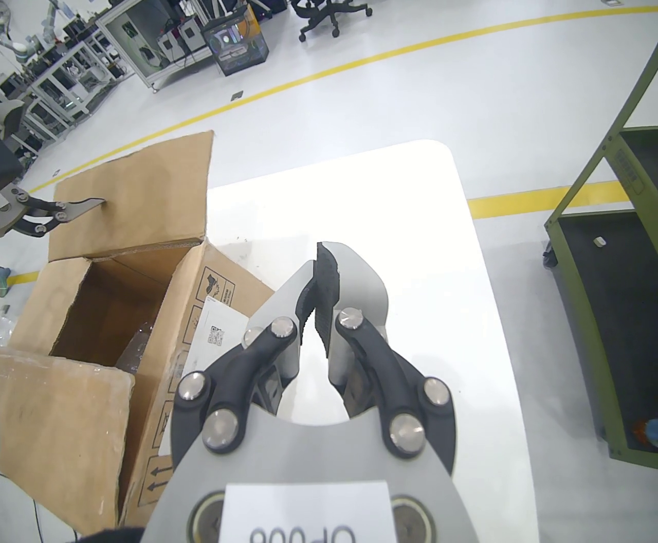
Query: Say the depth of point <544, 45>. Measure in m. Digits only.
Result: 1.27
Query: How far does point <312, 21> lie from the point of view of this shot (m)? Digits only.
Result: 2.12
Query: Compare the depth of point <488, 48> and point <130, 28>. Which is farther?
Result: point <130, 28>
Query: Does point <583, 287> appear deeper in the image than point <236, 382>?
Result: Yep
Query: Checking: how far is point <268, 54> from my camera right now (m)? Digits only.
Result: 2.33
